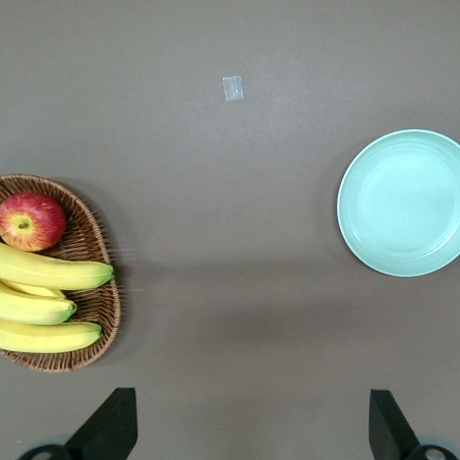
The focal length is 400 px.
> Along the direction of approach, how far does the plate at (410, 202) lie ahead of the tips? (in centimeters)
39 cm
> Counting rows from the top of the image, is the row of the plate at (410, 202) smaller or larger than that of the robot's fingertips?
Smaller
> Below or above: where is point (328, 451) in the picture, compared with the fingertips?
Below
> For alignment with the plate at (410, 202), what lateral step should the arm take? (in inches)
Right by 7 in
